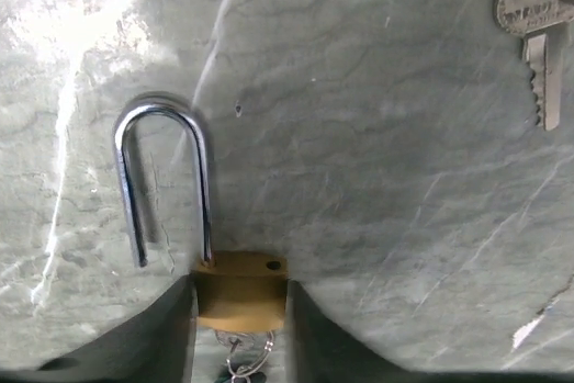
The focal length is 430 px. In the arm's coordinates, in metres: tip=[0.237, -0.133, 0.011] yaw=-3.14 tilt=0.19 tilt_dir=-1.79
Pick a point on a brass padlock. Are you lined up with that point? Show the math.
Brass padlock: pixel (242, 284)
Spot straight below the gripper: (243, 288)
Offset right in the picture ≈ 0.000 m
Offset up in the picture ≈ 0.009 m
Picture right, in the arm's axes = (cos(yaw), sin(yaw)) = (cos(-3.14), sin(-3.14)) = (-1.000, -0.002)
Picture up, in the arm's axes = (-sin(yaw), cos(yaw)) = (0.002, -1.000)
Move = offset right × picture right + offset up × picture up = 0.000 × (-1.000, -0.002) + 0.009 × (0.002, -1.000) = (0.000, -0.009) m
Goal = tip + move = (0.237, -0.133) + (0.000, -0.009) = (0.237, -0.142) m
Distance to move = √(0.000² + (-0.009)²) = 0.009 m
Lined up (within 0.02 m)? 0.009 < 0.02, so yes
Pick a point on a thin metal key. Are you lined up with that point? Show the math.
Thin metal key: pixel (527, 10)
Spot straight below the gripper: (243, 288)
Offset right in the picture ≈ 0.064 m
Offset up in the picture ≈ 0.088 m
Picture right, in the arm's axes = (cos(yaw), sin(yaw)) = (cos(-3.14), sin(-3.14)) = (-1.000, -0.002)
Picture up, in the arm's axes = (-sin(yaw), cos(yaw)) = (0.002, -1.000)
Move = offset right × picture right + offset up × picture up = 0.064 × (-1.000, -0.002) + 0.088 × (0.002, -1.000) = (-0.064, -0.088) m
Goal = tip + move = (0.237, -0.133) + (-0.064, -0.088) = (0.173, -0.221) m
Distance to move = √((-0.064)² + (-0.088)²) = 0.109 m
Lined up (within 0.02 m)? 0.109 ≥ 0.02, so no
